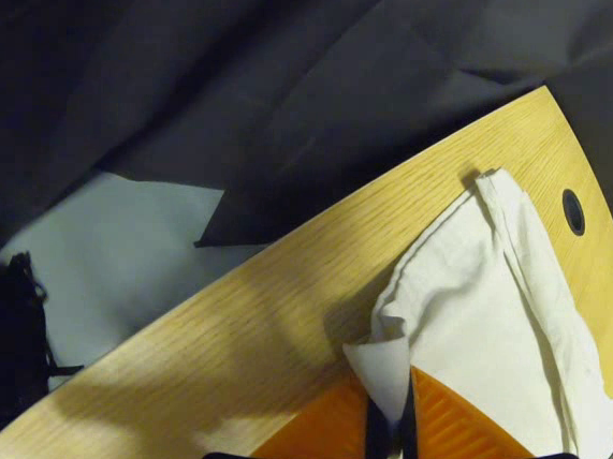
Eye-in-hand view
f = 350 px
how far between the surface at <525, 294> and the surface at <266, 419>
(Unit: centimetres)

That's roughly 18cm.

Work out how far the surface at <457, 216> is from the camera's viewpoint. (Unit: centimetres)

19cm.

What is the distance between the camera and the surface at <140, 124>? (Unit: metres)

0.51m.

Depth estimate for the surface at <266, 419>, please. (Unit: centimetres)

Somewhere near 12cm.

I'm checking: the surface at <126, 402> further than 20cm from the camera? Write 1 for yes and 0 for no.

0

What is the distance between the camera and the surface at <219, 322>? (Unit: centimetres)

Depth: 13cm.

